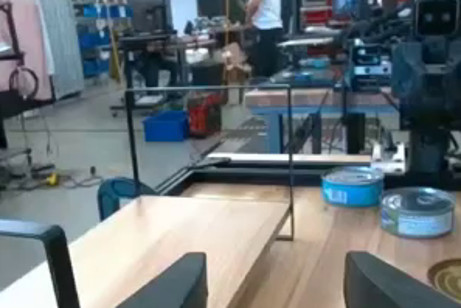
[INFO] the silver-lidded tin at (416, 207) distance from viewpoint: 583 millimetres
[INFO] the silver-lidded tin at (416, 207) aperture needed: 78 millimetres
